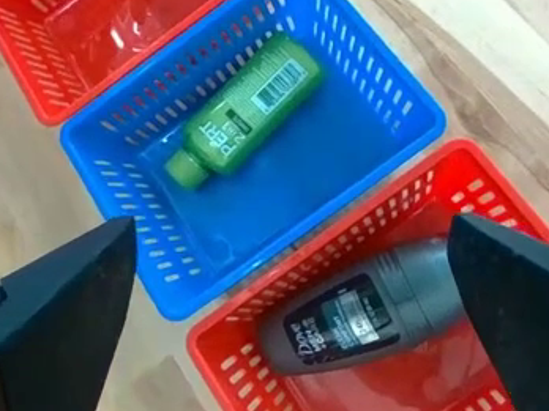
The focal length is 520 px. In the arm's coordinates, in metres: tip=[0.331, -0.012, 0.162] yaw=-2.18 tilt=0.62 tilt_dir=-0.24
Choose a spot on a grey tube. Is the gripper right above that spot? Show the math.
Grey tube: at (362, 317)
Where the gripper would land: (354, 259)
Gap right in the picture ≈ 0.003 m
Gap up in the picture ≈ -0.026 m
Picture right, in the arm's axes = (cos(yaw), sin(yaw)) = (cos(-2.18), sin(-2.18)) = (-0.572, -0.820)
Picture up, in the arm's axes = (-sin(yaw), cos(yaw)) = (0.820, -0.572)
Move = gap right × picture right + gap up × picture up = 0.003 × (-0.572, -0.820) + (-0.026) × (0.820, -0.572) = (-0.023, 0.012) m
Goal = tip + move = (0.331, -0.012) + (-0.023, 0.012) = (0.308, 0.000) m
Distance to move = √((-0.023)² + 0.012²) = 0.026 m
Lined up (within 0.02 m)? 0.026 ≥ 0.02, so no
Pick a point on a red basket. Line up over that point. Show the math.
Red basket: at (466, 396)
Where the gripper would land: (354, 259)
Gap right in the picture ≈ 0.049 m
Gap up in the picture ≈ -0.066 m
Picture right, in the arm's axes = (cos(yaw), sin(yaw)) = (cos(-2.18), sin(-2.18)) = (-0.572, -0.820)
Picture up, in the arm's axes = (-sin(yaw), cos(yaw)) = (0.820, -0.572)
Move = gap right × picture right + gap up × picture up = 0.049 × (-0.572, -0.820) + (-0.066) × (0.820, -0.572) = (-0.082, -0.002) m
Goal = tip + move = (0.331, -0.012) + (-0.082, -0.002) = (0.249, -0.014) m
Distance to move = √((-0.082)² + (-0.002)²) = 0.082 m
Lined up to begin with (within 0.02 m)? 0.082 ≥ 0.02, so no
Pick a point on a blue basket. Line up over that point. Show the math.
Blue basket: at (387, 81)
Where the gripper would land: (354, 259)
Gap right in the picture ≈ 0.019 m
Gap up in the picture ≈ 0.083 m
Picture right, in the arm's axes = (cos(yaw), sin(yaw)) = (cos(-2.18), sin(-2.18)) = (-0.572, -0.820)
Picture up, in the arm's axes = (-sin(yaw), cos(yaw)) = (0.820, -0.572)
Move = gap right × picture right + gap up × picture up = 0.019 × (-0.572, -0.820) + 0.083 × (0.820, -0.572) = (0.057, -0.063) m
Goal = tip + move = (0.331, -0.012) + (0.057, -0.063) = (0.388, -0.075) m
Distance to move = √(0.057² + (-0.063)²) = 0.085 m
Lined up to begin with (within 0.02 m)? 0.085 ≥ 0.02, so no
